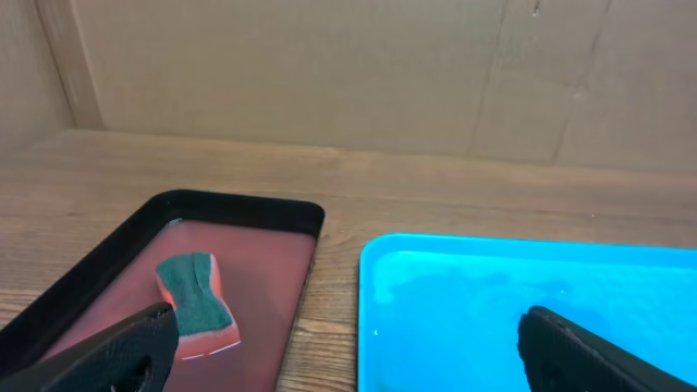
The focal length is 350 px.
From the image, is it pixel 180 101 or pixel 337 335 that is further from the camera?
pixel 180 101

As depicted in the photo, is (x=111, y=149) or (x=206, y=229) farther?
(x=111, y=149)

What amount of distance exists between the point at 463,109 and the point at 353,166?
0.668 feet

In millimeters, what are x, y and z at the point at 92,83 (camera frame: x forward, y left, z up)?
(600, 442, 195)

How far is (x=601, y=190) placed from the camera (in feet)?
1.73

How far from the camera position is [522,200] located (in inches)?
19.26

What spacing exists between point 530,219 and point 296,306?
1.043ft

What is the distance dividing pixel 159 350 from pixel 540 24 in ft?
1.98

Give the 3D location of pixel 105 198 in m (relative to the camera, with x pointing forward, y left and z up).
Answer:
(0.442, 0.309, -0.002)

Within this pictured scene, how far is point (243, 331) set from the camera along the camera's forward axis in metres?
0.28

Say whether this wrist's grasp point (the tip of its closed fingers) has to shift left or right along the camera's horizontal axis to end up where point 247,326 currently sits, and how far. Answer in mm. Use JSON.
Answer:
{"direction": "left", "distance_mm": 82}

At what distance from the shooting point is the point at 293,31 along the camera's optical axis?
1.761 ft

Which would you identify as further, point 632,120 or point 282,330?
point 632,120

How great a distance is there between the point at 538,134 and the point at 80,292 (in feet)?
2.09

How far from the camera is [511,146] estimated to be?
599mm

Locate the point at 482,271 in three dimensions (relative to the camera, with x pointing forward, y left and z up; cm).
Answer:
(35.5, -13.4, -7.5)

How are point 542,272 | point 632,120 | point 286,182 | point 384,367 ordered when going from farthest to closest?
1. point 632,120
2. point 286,182
3. point 542,272
4. point 384,367

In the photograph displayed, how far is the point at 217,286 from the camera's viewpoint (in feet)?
0.98

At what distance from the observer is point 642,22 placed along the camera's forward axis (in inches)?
19.55

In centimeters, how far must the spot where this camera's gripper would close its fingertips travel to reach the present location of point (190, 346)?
20.4

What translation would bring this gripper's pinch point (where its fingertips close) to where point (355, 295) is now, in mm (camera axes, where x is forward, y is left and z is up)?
(229, -6, -56)

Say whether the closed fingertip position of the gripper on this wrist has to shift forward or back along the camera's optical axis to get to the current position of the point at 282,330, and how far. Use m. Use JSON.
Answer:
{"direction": "forward", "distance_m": 0.190}

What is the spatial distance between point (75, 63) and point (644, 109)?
92.9 centimetres

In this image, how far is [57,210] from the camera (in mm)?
416

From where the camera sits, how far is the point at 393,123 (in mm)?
595

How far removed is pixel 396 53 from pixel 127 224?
43.0 centimetres

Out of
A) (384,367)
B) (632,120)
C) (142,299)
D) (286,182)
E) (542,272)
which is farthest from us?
(632,120)
